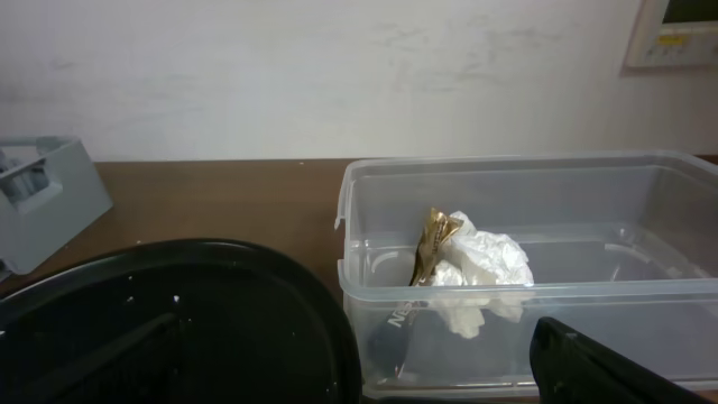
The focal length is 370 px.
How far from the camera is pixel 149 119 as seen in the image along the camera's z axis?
624 millimetres

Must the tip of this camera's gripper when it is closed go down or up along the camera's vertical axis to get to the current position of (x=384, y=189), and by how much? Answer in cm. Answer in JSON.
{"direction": "up", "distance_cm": 4.6}

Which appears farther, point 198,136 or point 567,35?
point 198,136

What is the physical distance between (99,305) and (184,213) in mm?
171

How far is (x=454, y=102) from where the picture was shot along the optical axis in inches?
22.71

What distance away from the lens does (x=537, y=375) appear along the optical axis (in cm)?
9.2

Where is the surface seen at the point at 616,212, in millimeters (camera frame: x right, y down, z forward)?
(270, 12, 374)

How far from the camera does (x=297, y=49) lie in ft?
1.819

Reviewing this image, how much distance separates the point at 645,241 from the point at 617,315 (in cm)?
22.9

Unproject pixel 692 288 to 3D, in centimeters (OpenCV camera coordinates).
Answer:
(17.8, 4.7, 19.1)

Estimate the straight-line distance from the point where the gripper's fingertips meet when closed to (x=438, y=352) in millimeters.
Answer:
166

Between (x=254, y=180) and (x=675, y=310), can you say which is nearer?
(x=675, y=310)

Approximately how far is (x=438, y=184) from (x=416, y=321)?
17.7 centimetres

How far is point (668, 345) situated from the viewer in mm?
224

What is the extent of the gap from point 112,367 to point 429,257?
0.265 meters

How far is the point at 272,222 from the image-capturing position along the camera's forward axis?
18.22 inches

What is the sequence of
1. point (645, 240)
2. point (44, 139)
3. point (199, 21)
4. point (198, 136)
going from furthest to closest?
1. point (198, 136)
2. point (199, 21)
3. point (44, 139)
4. point (645, 240)

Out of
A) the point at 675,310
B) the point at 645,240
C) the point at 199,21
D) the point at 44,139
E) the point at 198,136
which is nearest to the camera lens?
the point at 675,310

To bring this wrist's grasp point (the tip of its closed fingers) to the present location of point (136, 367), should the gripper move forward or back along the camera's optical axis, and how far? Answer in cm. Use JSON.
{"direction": "back", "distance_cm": 2.0}

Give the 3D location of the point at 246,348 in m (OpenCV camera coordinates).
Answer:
(-0.088, 0.119, 0.291)

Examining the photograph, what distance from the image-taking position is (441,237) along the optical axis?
1.080ft

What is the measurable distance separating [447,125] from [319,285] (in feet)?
1.255

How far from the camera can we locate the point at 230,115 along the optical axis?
611 mm

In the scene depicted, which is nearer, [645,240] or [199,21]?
[645,240]

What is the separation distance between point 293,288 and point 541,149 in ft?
1.589

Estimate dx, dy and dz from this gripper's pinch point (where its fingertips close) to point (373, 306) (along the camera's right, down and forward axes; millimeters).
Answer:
(10, 23, 102)

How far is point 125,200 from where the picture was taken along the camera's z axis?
0.535 metres
